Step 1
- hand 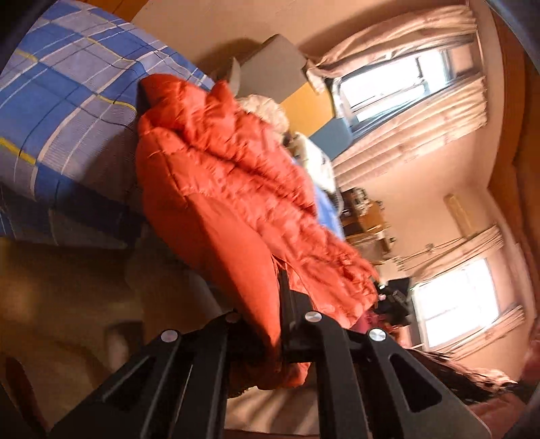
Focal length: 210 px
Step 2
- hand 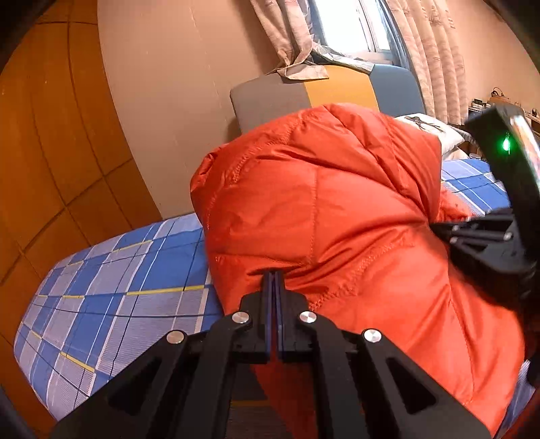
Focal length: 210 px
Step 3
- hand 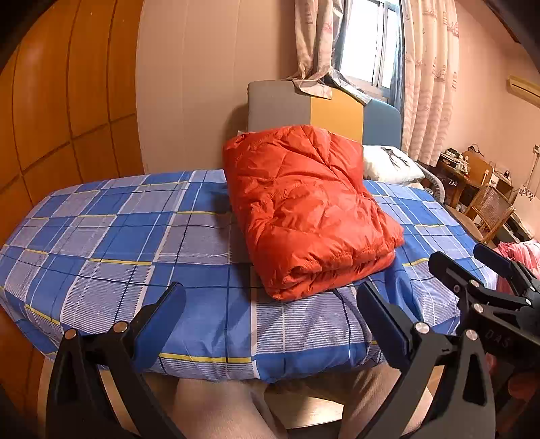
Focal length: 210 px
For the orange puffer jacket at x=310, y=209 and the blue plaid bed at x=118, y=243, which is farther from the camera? blue plaid bed
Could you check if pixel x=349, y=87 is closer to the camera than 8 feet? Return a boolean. True
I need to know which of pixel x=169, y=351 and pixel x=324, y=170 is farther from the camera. pixel x=324, y=170
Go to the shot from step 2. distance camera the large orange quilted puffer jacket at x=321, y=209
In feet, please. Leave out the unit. 0.4
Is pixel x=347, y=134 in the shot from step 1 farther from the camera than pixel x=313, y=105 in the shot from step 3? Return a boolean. True
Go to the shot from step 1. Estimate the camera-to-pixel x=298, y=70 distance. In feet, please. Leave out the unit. 3.5
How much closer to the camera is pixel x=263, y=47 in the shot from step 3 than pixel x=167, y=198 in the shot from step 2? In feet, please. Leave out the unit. 1.6
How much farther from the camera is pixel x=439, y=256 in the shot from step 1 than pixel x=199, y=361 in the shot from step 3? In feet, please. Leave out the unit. 7.0
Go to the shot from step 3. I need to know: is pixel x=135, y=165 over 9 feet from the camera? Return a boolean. False
